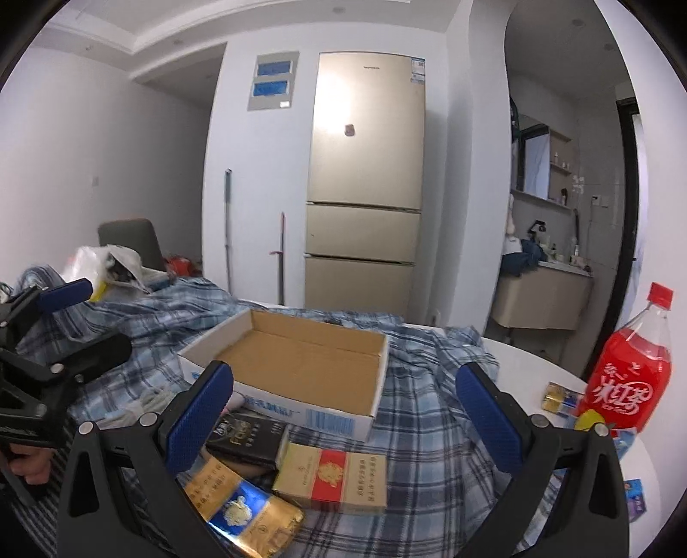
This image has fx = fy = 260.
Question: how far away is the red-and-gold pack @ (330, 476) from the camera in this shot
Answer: 6.8 inches

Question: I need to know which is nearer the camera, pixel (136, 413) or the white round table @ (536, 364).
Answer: pixel (136, 413)

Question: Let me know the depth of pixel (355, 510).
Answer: 5.8 inches

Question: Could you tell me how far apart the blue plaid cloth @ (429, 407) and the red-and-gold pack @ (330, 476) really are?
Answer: 6.3 inches

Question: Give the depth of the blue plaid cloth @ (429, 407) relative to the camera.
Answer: 11.2 inches

